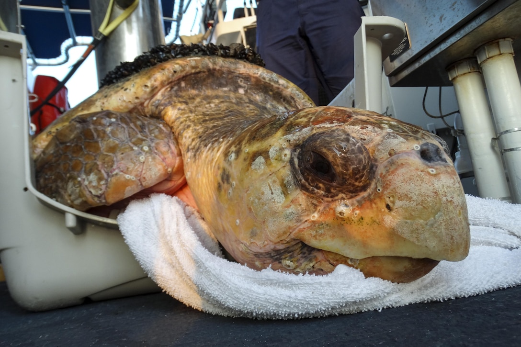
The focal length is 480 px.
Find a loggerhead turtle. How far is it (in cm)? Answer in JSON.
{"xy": [261, 167], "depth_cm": 56.5}
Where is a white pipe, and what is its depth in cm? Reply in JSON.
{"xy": [479, 130], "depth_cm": 108.5}
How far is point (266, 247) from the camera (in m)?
0.565
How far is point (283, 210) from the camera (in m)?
0.545
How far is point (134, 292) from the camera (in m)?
0.768
